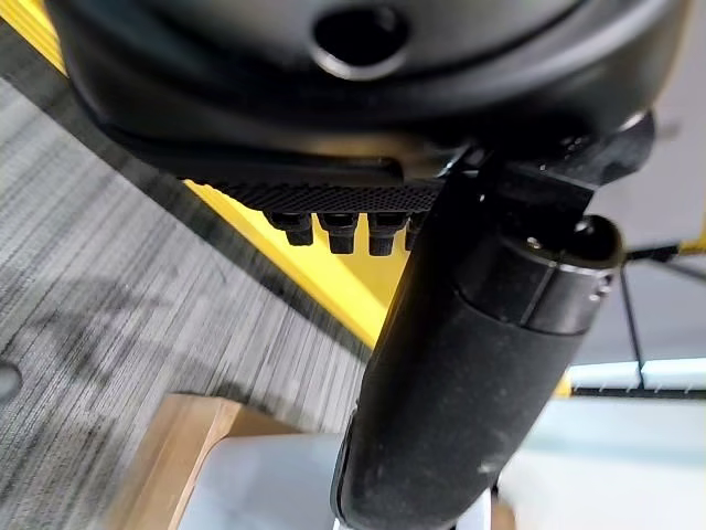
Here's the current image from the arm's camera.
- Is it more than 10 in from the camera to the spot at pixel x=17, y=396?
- Yes
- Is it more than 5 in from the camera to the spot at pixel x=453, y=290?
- No
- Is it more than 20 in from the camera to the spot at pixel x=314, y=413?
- Yes
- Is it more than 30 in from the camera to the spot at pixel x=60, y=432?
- No
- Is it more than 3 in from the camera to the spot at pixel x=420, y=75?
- No
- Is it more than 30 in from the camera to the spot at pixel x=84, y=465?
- No
